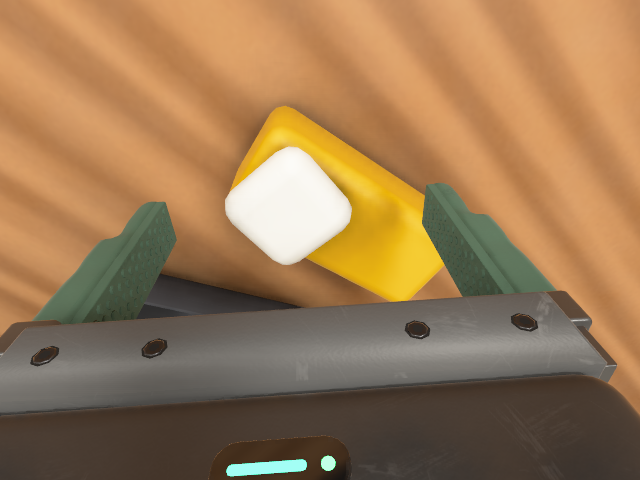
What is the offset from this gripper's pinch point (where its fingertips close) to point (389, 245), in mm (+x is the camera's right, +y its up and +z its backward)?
(49, -15, -44)

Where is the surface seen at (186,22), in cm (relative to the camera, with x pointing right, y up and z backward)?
(-7.1, 11.6, -19.7)

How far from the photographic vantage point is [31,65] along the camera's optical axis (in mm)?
205

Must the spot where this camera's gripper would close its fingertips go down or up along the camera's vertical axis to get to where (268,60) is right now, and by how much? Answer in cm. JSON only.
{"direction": "up", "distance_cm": 8.9}

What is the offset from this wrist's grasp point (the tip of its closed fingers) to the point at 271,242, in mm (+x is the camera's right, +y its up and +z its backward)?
(-14, -13, -14)

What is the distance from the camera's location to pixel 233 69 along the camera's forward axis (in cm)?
21.0

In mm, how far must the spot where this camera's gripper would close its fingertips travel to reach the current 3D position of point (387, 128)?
104

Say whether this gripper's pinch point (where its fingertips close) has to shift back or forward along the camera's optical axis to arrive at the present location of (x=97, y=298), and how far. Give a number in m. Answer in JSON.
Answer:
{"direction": "back", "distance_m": 0.058}

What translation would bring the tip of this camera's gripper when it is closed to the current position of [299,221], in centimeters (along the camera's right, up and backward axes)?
(0.0, -0.3, -0.8)

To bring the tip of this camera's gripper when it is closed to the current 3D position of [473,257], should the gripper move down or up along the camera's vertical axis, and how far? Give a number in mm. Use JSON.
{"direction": "down", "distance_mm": 17}

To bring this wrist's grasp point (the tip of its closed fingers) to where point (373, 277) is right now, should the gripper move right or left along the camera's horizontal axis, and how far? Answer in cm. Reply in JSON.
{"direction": "right", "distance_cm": 4.1}

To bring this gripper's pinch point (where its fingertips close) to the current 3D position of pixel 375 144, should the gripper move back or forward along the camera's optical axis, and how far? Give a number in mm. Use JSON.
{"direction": "forward", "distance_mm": 75}

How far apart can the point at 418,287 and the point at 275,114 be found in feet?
0.429

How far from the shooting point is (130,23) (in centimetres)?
19.6

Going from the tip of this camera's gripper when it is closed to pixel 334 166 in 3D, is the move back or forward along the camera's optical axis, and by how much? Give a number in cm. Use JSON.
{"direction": "forward", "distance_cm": 2.1}

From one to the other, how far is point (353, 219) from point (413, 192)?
0.058m

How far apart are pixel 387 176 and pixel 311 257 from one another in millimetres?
68

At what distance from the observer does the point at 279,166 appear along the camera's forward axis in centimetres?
16.0

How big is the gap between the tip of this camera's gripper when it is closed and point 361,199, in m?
0.043

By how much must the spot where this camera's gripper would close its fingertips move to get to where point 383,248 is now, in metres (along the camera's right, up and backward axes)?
(0.045, -0.017, -0.045)
